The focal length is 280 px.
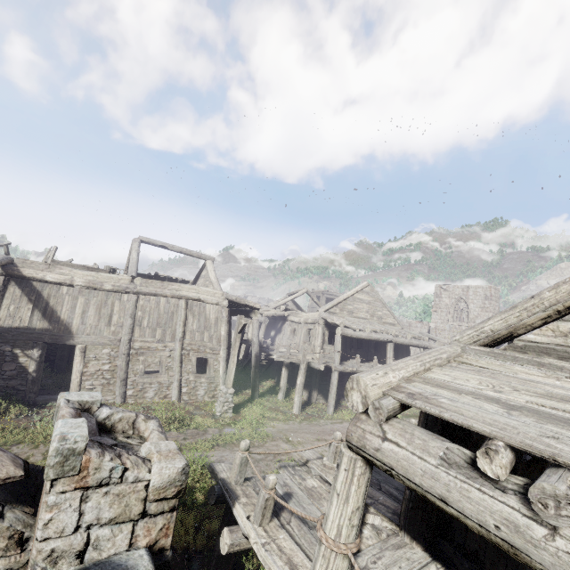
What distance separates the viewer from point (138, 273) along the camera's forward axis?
20562mm

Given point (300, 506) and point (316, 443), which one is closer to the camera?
point (300, 506)

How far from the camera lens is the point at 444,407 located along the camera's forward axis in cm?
299

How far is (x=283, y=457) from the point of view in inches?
402

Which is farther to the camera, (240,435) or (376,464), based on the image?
(240,435)

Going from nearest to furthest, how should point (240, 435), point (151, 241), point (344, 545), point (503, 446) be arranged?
point (503, 446) → point (344, 545) → point (240, 435) → point (151, 241)

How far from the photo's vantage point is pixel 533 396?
3055mm

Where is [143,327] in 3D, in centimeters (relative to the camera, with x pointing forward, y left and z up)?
(1398, 693, -208)

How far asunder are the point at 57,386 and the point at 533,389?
1758cm

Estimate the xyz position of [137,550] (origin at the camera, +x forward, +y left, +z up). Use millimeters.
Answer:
(3068, 1587, -2862)

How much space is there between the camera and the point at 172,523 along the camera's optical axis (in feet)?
11.2

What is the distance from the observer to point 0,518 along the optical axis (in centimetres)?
283

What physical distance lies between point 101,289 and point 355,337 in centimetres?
1447

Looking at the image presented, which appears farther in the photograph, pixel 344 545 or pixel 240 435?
pixel 240 435

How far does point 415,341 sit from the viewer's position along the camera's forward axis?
69.5 ft

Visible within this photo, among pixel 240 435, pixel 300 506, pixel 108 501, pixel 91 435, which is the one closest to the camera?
pixel 108 501

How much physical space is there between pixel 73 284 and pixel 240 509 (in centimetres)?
1238

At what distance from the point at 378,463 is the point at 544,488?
1.46m

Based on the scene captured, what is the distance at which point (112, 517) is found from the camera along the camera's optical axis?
306 centimetres

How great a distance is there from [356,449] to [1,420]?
12638mm

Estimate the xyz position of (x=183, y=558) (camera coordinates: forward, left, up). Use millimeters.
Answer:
(5750, 2039, -5525)

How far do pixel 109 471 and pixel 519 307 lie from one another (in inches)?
228

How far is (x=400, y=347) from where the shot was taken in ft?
76.9
